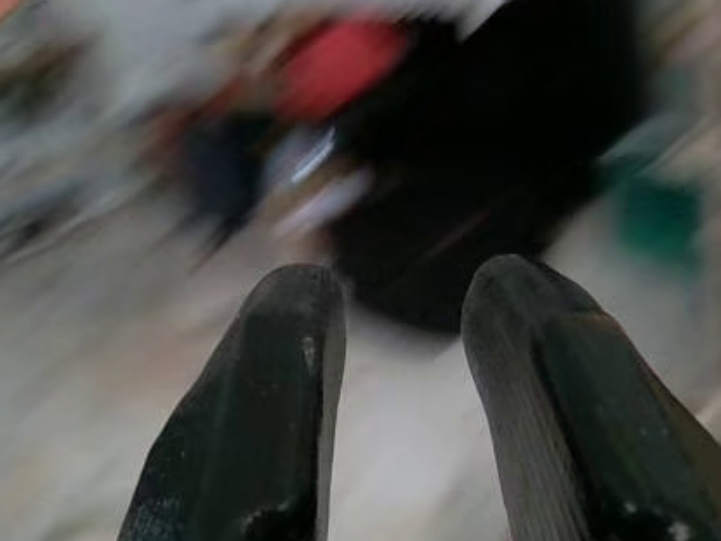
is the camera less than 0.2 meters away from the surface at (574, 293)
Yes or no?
Yes
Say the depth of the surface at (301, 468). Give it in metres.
Approx. 0.059 meters
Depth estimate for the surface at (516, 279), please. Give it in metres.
Approx. 0.089 meters
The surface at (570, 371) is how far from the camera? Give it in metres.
Approx. 0.068 meters
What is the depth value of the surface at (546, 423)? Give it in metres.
Approx. 0.067 meters
